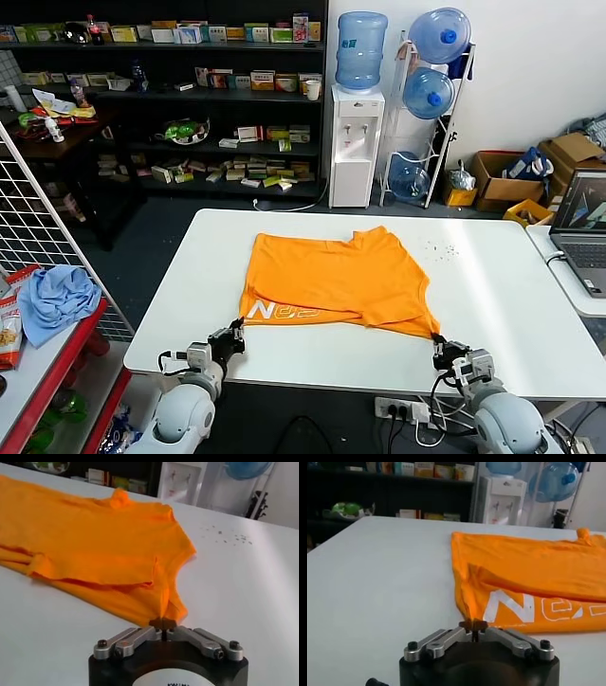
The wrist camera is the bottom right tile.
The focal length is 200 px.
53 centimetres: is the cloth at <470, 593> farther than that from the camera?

No

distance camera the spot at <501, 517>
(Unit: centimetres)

154.9 centimetres

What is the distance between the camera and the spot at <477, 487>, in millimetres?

1607 millimetres

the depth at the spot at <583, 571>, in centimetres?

37.6 centimetres

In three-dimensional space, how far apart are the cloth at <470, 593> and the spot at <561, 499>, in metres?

1.530 metres

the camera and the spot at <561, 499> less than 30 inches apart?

No

